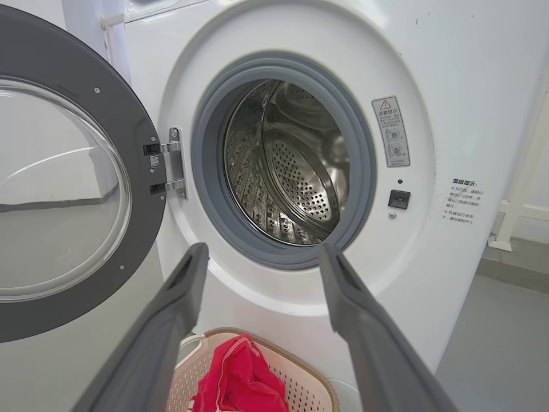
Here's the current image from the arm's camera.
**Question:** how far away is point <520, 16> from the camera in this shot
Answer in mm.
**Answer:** 253 millimeters.

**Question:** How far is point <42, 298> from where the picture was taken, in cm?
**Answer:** 40.5 centimeters.

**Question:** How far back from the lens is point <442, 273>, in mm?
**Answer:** 339 millimeters.

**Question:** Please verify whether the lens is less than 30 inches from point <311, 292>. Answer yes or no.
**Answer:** Yes.

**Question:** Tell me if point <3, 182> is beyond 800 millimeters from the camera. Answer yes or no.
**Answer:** No.

